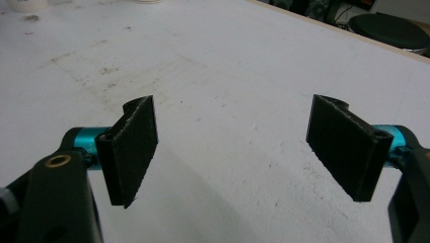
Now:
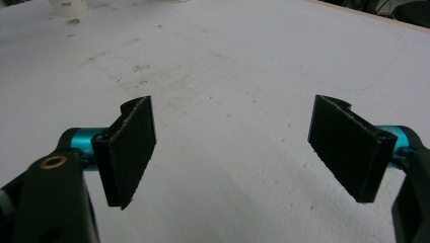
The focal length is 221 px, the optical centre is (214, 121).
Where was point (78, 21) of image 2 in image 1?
[37, 18]
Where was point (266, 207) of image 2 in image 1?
[234, 206]
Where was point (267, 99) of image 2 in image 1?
[235, 103]
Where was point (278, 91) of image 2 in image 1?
[246, 96]
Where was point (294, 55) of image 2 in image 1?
[261, 61]
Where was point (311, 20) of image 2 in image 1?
[277, 28]
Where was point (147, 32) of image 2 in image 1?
[115, 34]
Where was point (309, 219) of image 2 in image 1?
[274, 215]
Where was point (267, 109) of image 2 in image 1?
[235, 113]
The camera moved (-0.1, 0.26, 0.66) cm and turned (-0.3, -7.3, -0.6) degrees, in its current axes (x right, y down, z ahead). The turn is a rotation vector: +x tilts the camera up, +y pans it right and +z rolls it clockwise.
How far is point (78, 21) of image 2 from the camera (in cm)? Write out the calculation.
Same point in image 1: (37, 18)
Lens distortion: small
Without the rotation = (37, 18) rotated by (0.3, 7.3, 0.6) degrees = (80, 24)
Parallax in y = 24 - 21 = 3 px, too small to triangulate
Depth by eye ≈ 37.5 cm
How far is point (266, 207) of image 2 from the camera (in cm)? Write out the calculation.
Same point in image 1: (234, 206)
Lens distortion: small
Without the rotation = (234, 206) rotated by (0.3, 7.3, 0.6) degrees = (262, 207)
Parallax in x = 262 - 266 = -4 px, too small to triangulate
Depth by eye ≈ 15.1 cm
